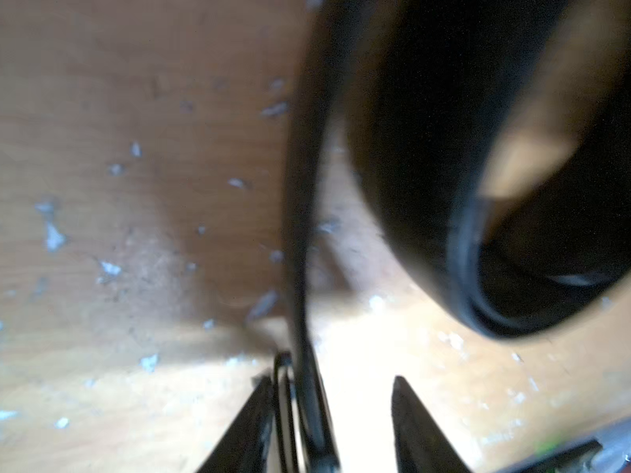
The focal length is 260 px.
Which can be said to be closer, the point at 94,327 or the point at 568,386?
the point at 94,327

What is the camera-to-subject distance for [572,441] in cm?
33.6

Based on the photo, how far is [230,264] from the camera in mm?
84

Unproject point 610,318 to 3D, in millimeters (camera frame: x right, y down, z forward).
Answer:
(220, 57, 191)

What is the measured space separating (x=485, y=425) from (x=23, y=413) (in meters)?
0.282

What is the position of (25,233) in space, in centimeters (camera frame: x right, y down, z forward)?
(-6.9, -0.1, 6.5)

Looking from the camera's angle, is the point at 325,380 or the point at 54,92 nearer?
the point at 54,92

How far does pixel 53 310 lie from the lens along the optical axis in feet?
0.246

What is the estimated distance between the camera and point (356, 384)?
0.135 m

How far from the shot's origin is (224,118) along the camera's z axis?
66 mm

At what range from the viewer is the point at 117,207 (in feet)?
0.223

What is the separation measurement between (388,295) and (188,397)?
0.088 m

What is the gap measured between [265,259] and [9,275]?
63 millimetres

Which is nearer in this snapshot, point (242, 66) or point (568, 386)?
point (242, 66)

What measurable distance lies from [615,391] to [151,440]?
0.450 metres

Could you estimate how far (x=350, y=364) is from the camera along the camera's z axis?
12.6cm

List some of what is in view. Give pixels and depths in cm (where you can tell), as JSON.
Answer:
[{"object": "counter", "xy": [63, 123], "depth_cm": 5.8}, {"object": "belt", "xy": [299, 205]}]

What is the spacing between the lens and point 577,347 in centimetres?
19.7
